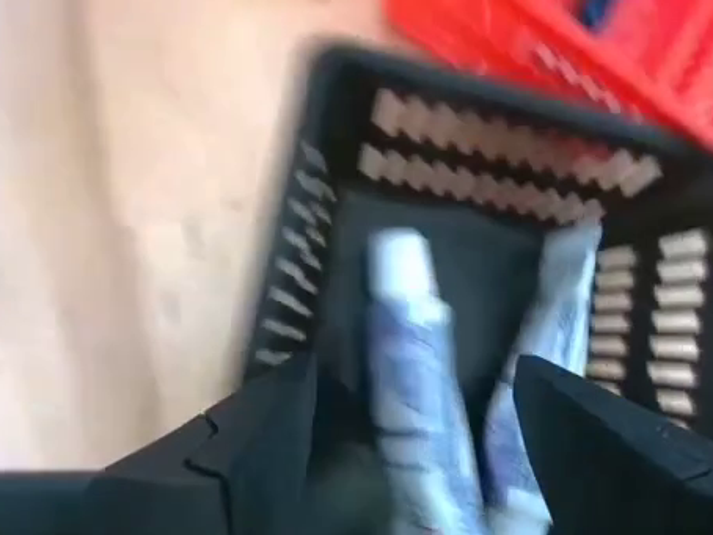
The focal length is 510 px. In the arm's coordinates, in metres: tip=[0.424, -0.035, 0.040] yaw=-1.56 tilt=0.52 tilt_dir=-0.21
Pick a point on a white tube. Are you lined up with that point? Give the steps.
White tube: pixel (413, 338)
Spot straight below the gripper: (406, 369)
Offset right in the picture ≈ 0.002 m
Offset up in the picture ≈ 0.008 m
Picture right, in the arm's axes = (cos(yaw), sin(yaw)) = (cos(-1.56), sin(-1.56)) = (0.011, -1.000)
Picture up, in the arm's axes = (-sin(yaw), cos(yaw)) = (1.000, 0.011)
Move = offset right × picture right + offset up × picture up = 0.002 × (0.011, -1.000) + 0.008 × (1.000, 0.011) = (0.008, -0.002) m
Target = tip + move = (0.424, -0.035) + (0.008, -0.002) = (0.432, -0.037) m
Length of the move = √(0.008² + (-0.002)²) = 0.008 m
Lined up (within 0.02 m)? 0.008 < 0.02, so yes
